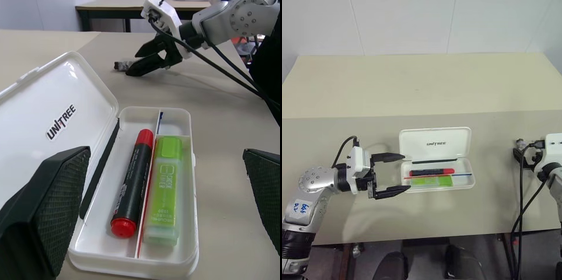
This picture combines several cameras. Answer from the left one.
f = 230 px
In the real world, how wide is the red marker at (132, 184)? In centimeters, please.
Around 1.7 centimeters.

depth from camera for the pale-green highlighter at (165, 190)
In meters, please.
Around 0.171 meters.

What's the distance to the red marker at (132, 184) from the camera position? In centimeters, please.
Around 17.2 centimeters.

